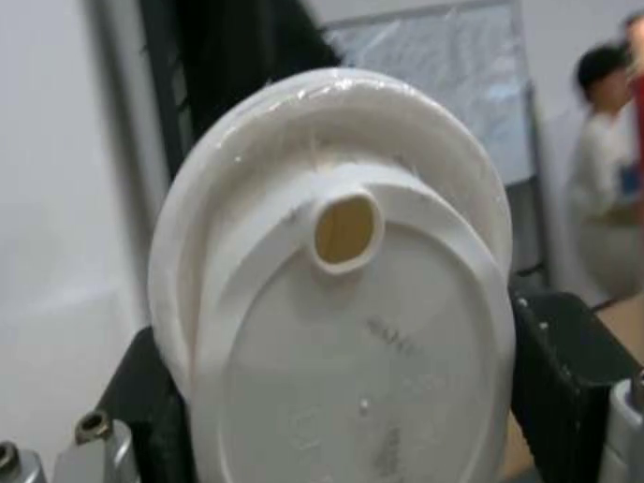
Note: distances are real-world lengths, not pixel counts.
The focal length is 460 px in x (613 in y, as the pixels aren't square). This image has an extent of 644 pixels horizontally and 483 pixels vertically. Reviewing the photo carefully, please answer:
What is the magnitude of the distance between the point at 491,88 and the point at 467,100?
189mm

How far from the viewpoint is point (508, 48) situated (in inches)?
116.22

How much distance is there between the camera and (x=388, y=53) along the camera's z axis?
2.674m

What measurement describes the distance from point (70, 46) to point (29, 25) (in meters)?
0.046

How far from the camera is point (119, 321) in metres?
0.573

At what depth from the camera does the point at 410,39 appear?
2.718m

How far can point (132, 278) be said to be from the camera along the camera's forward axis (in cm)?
58.1

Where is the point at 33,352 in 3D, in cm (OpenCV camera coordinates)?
(-35.5, 10.2, 54.3)

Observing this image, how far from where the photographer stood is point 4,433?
545 mm

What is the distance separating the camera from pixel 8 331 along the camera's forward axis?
53.9cm

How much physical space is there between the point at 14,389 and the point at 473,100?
279.7 centimetres

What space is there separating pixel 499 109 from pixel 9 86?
285.7 cm

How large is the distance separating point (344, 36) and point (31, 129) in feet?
7.316

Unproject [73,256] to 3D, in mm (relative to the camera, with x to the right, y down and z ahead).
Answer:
(-312, 14, 562)

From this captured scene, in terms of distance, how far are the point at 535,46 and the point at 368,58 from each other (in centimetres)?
113.9

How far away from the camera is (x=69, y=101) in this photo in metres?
0.550

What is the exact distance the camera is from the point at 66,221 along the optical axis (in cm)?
55.8

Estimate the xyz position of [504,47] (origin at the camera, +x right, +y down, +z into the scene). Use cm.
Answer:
(115.1, -91.9, 293.9)
